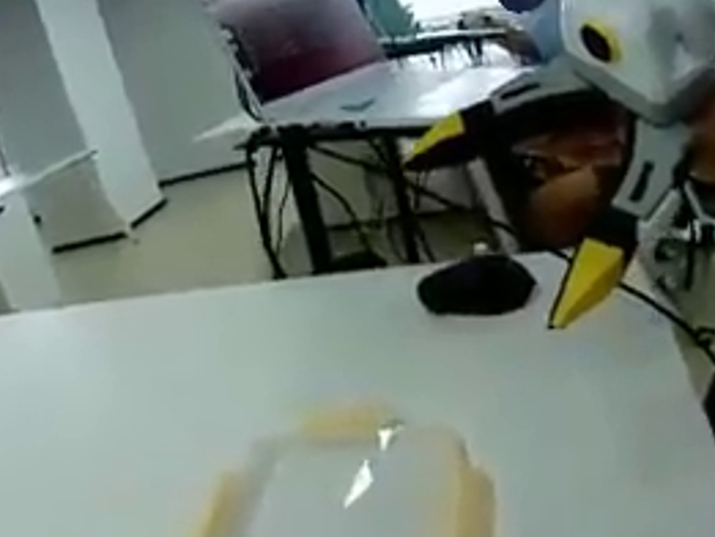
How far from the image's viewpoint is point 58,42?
3.42 m

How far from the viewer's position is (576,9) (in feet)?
0.87

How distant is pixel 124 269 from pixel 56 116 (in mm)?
1372

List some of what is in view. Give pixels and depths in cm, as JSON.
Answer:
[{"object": "black mouse", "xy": [475, 283], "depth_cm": 48.9}, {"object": "laptop", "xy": [302, 15], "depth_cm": 73.5}]

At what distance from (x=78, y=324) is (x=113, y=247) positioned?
3358 mm

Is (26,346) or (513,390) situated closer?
(513,390)

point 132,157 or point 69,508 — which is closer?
point 69,508

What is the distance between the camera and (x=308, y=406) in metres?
0.41

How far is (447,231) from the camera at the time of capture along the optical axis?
2448 mm

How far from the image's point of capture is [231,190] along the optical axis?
4.31 m

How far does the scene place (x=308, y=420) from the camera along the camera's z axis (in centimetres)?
38.1

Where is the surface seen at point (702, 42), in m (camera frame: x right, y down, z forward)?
(0.181, -0.119, 0.244)

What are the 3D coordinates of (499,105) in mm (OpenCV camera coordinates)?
(88, -100, 338)

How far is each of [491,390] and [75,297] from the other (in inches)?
122.10

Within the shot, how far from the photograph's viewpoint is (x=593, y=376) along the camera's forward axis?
0.37m

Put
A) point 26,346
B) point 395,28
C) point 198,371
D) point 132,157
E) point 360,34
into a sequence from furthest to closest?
point 132,157, point 395,28, point 360,34, point 26,346, point 198,371

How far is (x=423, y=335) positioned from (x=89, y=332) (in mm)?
392

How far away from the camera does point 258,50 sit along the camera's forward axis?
642 mm
